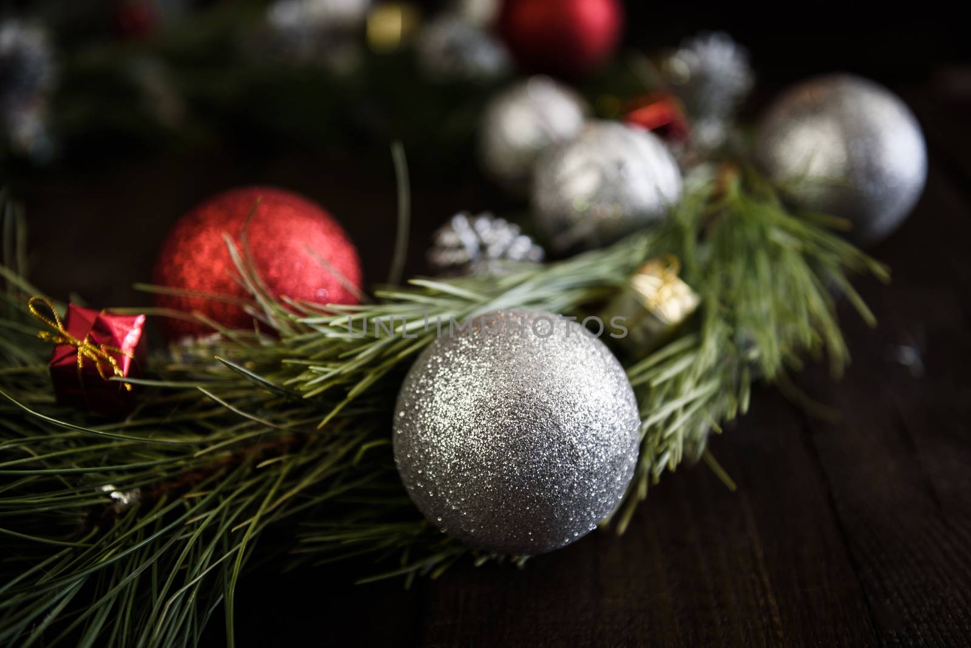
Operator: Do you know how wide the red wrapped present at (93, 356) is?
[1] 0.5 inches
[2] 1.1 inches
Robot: 2
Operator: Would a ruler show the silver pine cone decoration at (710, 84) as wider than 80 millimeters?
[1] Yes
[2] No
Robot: 2
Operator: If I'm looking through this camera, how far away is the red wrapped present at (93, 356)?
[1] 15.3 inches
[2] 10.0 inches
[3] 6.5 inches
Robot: 2
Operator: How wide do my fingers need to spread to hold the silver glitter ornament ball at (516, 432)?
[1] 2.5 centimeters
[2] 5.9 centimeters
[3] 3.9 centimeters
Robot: 2
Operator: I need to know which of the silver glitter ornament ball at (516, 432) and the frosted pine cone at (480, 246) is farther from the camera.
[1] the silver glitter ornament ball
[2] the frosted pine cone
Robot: 2
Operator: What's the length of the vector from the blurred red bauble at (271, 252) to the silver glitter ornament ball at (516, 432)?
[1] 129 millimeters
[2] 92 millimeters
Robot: 2
